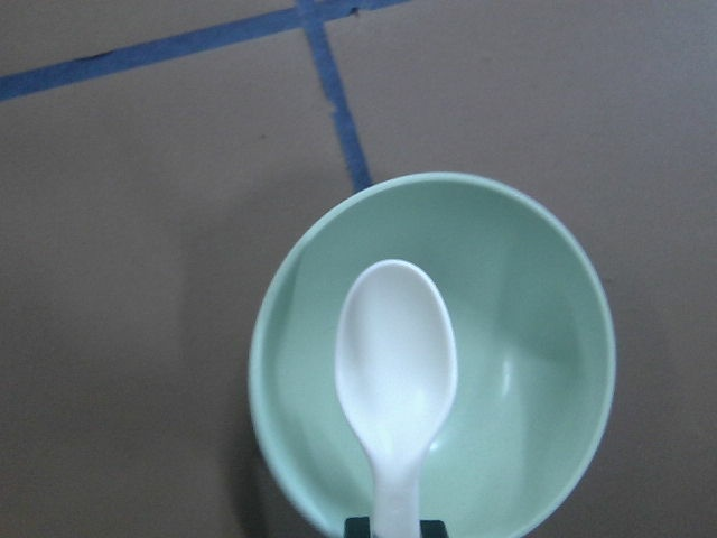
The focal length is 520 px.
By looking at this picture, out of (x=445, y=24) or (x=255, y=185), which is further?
(x=445, y=24)

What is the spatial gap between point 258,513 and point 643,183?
24.6cm

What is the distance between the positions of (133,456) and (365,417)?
0.125 m

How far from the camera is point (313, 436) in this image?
0.695ft

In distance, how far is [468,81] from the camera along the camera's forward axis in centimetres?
25.6

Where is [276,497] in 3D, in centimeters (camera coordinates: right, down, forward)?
(-3.6, 9.7, 22.5)

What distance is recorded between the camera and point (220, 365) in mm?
225

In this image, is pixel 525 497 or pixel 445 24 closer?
pixel 525 497

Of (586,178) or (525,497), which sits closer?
(525,497)

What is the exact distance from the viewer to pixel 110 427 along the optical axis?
21.6cm

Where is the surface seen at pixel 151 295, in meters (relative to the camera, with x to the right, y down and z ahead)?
(-0.089, 0.010, 0.223)

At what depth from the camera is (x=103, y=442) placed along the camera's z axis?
8.46 inches

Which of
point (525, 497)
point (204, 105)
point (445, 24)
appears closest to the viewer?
point (525, 497)

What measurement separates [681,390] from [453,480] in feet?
0.433

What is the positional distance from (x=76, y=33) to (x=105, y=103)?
0.033 metres

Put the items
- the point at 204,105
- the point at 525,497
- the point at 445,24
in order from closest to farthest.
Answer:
the point at 525,497
the point at 204,105
the point at 445,24

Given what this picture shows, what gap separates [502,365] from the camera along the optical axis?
235mm

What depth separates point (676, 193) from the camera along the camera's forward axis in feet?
0.890

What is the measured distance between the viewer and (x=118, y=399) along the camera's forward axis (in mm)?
217

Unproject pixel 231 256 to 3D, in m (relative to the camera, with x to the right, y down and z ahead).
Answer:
(-0.056, -0.007, 0.230)

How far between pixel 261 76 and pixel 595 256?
18.3cm

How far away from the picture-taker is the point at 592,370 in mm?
209

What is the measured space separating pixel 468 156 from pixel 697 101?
13.5cm
